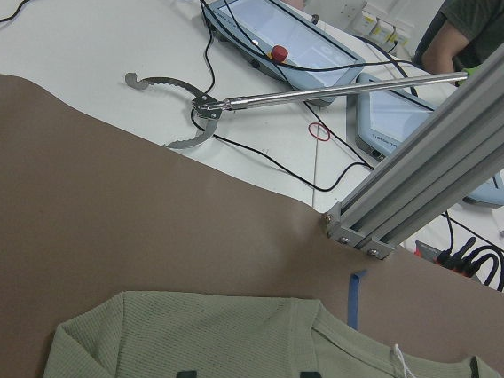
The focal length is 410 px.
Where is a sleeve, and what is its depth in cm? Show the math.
Pixel: (84, 349)
Opposite edges: (55, 334), (120, 343)
Apparent size = sqrt((120 - 55)**2 + (343 - 334)**2) = 66 px
Physical size ~ 4.3 cm
Depth = focal length * physical size / apparent size = 410 * 4.3 / 66 = 26.7 cm
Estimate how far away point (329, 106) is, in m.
0.762
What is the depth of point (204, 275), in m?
0.336
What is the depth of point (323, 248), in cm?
39.8
